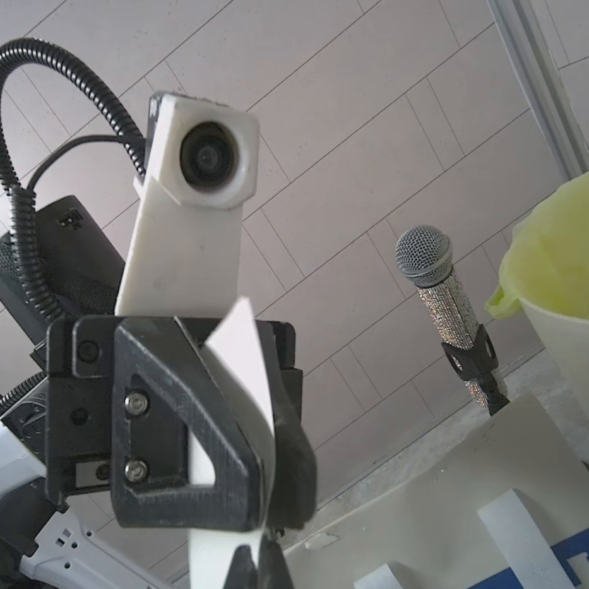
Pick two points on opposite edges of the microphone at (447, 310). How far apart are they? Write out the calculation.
True size: about 20.8 cm
Endpoints: (413, 227), (486, 406)
Apparent size = sqrt((486 - 413)^2 + (406 - 227)^2) = 193 px
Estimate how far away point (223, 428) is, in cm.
9.9
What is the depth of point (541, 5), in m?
0.568
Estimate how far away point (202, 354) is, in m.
0.128
